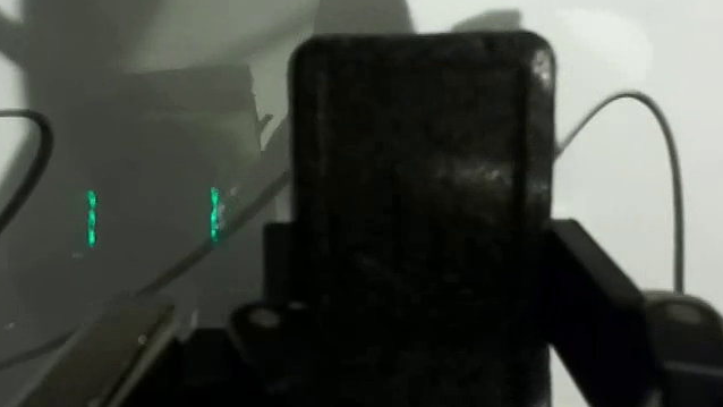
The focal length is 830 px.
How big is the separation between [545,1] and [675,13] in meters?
0.056

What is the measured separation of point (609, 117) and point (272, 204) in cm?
14.2

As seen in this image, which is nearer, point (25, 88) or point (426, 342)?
point (426, 342)

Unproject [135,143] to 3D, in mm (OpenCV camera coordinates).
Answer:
(-84, -22, 301)

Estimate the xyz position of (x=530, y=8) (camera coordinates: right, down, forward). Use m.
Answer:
(0.066, -0.078, 0.336)

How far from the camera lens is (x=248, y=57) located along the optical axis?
310mm

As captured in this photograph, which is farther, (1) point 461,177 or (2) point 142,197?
(2) point 142,197

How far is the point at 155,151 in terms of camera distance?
0.303m

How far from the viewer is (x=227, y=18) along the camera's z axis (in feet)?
1.013

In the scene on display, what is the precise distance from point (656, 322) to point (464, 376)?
0.050 meters

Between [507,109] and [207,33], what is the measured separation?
163mm

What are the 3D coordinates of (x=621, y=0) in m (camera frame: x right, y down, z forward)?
(0.104, -0.082, 0.346)

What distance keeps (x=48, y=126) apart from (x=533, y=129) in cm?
18.9

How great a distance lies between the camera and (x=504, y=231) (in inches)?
6.86

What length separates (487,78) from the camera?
176mm

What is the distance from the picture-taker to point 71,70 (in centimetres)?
29.5

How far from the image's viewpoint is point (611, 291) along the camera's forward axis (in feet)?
0.454

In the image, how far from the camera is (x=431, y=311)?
171 millimetres

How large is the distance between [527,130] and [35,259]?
7.72 inches

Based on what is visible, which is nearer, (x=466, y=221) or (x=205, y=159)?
(x=466, y=221)

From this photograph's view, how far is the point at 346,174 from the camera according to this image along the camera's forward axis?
0.174 meters
